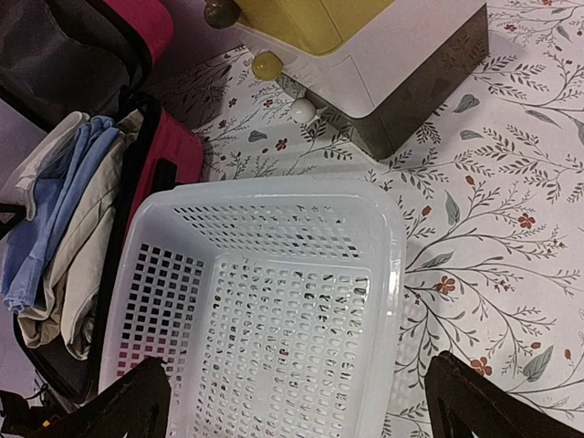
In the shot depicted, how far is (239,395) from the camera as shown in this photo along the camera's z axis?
0.931 ft

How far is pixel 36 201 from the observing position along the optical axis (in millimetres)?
316

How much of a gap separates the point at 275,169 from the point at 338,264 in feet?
0.47

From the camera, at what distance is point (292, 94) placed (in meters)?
0.36

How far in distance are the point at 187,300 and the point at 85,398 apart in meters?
0.16

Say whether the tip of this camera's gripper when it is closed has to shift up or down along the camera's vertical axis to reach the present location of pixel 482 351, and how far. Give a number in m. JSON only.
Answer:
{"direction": "down", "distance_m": 0.054}

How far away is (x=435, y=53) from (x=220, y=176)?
29.7 cm

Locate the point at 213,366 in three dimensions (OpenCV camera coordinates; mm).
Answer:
(-89, 165, 310)

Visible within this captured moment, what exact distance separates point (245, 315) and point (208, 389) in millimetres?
100

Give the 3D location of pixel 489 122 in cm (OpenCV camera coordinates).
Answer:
(19.1, -9.2, 25.3)

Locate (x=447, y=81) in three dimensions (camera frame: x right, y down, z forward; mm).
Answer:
(152, -134, 261)

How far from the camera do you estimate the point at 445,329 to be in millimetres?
219

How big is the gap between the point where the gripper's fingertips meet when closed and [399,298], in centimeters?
7.9

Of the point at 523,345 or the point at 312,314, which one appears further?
the point at 312,314

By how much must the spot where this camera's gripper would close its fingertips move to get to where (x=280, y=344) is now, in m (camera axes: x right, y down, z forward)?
(-0.014, 0.070, 0.190)

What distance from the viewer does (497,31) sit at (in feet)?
0.90

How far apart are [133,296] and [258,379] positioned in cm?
15.1

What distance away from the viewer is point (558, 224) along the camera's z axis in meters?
0.20

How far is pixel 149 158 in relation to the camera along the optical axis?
1.082 feet

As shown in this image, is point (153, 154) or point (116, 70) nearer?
point (153, 154)

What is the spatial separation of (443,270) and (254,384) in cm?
21.0

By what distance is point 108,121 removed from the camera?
1.195ft

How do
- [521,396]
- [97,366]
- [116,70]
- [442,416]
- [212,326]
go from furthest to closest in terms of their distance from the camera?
[116,70] → [212,326] → [97,366] → [521,396] → [442,416]

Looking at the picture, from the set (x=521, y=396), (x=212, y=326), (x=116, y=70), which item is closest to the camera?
(x=521, y=396)

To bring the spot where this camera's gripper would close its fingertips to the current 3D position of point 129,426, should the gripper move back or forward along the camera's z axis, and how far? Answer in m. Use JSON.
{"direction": "back", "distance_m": 0.023}

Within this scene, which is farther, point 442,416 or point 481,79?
point 481,79

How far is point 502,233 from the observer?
22.0cm
